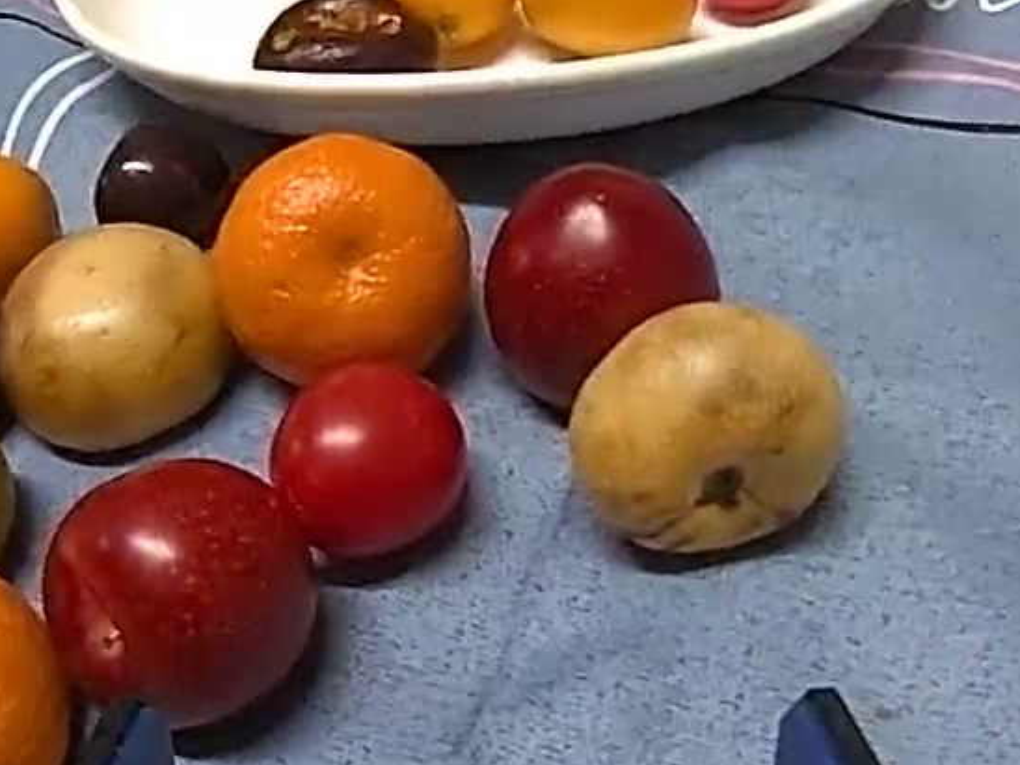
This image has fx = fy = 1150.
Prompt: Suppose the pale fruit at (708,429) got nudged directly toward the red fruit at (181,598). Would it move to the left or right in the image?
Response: left

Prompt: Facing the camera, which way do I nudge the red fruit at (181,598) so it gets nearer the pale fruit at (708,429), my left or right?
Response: left

